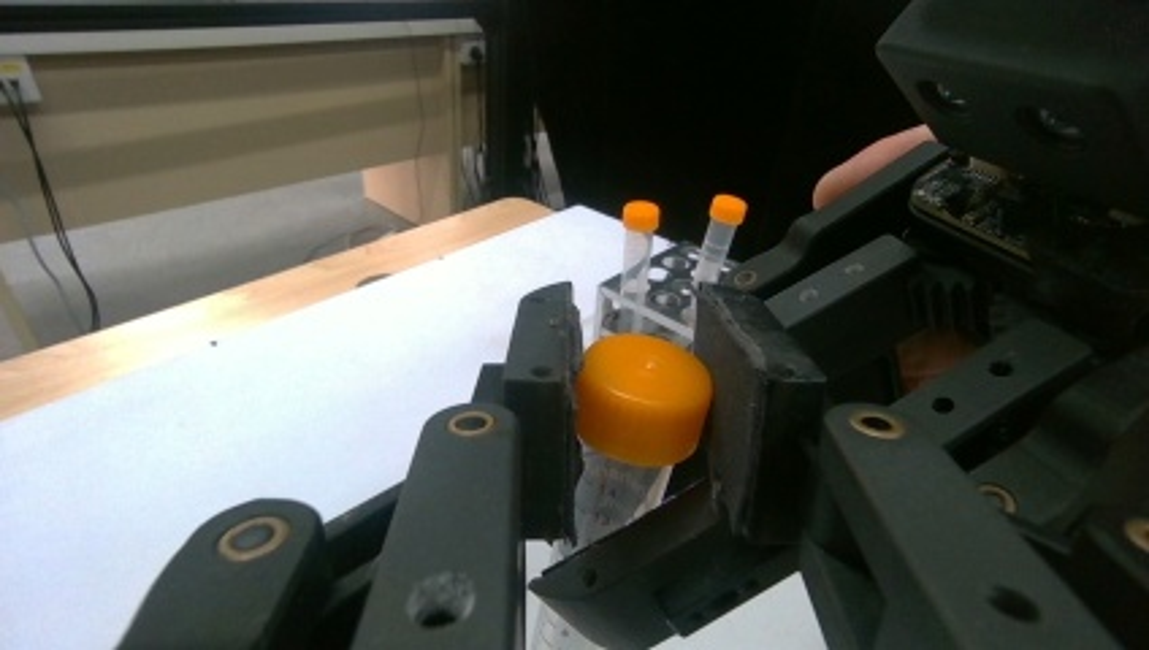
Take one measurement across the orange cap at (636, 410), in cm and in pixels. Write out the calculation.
Actual size ≈ 2.0 cm
Opposite edges: (620, 461), (660, 340)
Size in pixels = √((660 − 620)² + (461 − 340)²) = 127 px
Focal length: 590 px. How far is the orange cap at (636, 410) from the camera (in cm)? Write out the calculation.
Distance = focal length × actual size ÷ size in pixels = 590 × 2.0 ÷ 127 = 9.3 cm
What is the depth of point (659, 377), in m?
0.091
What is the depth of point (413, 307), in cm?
47.2
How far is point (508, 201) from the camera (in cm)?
72.1
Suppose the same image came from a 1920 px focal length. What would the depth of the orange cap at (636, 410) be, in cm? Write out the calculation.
Distance = focal length × actual size ÷ size in pixels = 1920 × 2.0 ÷ 127 = 30.2 cm
